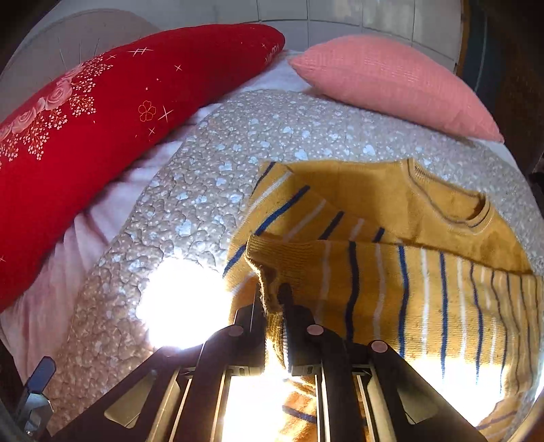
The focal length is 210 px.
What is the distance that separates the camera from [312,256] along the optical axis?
0.147 m

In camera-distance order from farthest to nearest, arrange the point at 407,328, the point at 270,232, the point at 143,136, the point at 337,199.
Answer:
the point at 143,136 → the point at 337,199 → the point at 270,232 → the point at 407,328

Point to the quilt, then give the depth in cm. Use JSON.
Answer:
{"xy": [211, 190], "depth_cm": 22.4}

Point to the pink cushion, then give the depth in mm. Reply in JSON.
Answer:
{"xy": [390, 81], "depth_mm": 222}

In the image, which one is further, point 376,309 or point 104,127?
point 104,127

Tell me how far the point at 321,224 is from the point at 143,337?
0.594 feet

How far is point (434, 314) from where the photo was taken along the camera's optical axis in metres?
0.110

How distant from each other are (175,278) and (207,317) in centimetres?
4.6

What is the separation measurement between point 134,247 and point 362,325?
0.715 feet

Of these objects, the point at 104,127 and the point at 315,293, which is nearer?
the point at 315,293

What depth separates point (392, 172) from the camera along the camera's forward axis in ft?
0.671

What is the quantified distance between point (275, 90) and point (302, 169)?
294mm

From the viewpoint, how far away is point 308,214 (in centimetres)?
17.3

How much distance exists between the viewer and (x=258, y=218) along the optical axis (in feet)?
0.558

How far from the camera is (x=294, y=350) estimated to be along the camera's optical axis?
7.0 cm

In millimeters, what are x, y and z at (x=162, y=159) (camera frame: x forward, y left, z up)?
(273, 161, 112)

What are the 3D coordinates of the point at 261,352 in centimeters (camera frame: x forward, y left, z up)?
(7.2, 0.3, -4.6)

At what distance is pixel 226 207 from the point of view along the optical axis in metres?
0.208

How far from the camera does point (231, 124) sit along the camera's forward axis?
11.38 inches
